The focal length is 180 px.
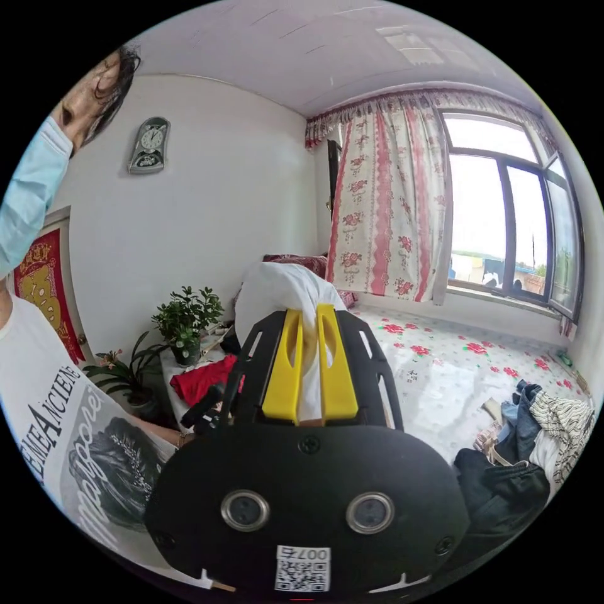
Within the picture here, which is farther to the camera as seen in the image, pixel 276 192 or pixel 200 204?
pixel 276 192

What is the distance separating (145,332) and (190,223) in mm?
1019

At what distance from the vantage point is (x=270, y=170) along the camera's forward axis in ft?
5.92

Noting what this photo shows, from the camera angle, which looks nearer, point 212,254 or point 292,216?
point 212,254

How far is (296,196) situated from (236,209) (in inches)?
38.94

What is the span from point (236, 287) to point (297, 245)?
1111 millimetres

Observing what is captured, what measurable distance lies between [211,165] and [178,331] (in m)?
1.61

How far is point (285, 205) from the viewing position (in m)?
2.12

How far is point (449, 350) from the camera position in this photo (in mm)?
1209

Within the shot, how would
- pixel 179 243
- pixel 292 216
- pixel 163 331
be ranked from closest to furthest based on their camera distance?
pixel 163 331 → pixel 179 243 → pixel 292 216

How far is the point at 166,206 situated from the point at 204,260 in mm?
622

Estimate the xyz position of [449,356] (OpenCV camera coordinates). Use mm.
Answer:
(1208, 400, 1127)

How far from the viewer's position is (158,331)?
3.954 feet

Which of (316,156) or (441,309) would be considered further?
(316,156)

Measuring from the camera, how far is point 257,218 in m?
1.86

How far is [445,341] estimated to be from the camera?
4.440 feet

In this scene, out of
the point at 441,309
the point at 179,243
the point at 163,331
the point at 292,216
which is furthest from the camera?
the point at 292,216

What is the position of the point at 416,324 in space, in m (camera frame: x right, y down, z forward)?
(1.290, 0.188, 1.757)

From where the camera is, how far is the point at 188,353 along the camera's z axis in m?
0.95

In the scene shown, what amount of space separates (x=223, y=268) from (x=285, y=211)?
3.831 ft

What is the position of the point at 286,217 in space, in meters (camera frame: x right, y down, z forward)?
(-0.221, -1.205, 2.175)

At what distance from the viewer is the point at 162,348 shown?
1.24 meters

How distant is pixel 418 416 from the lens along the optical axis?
678mm
